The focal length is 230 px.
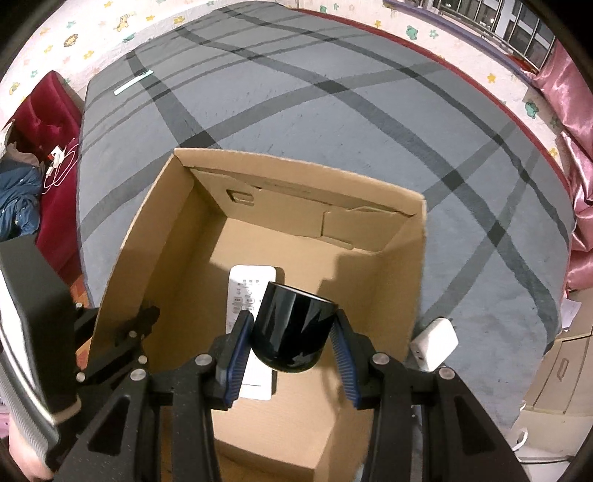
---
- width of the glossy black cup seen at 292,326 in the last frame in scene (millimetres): 38
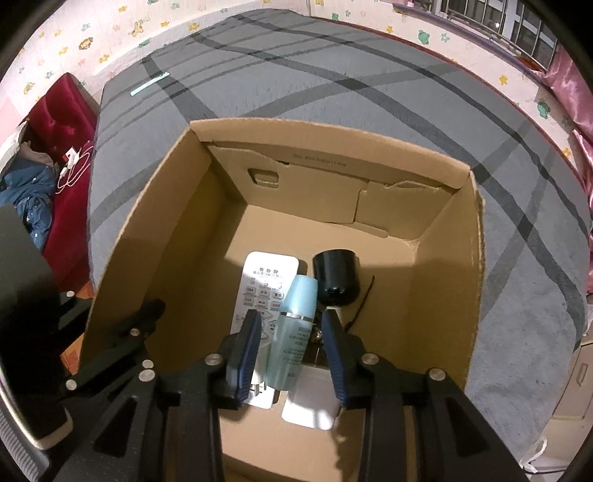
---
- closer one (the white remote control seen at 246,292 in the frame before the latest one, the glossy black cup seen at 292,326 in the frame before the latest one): glossy black cup
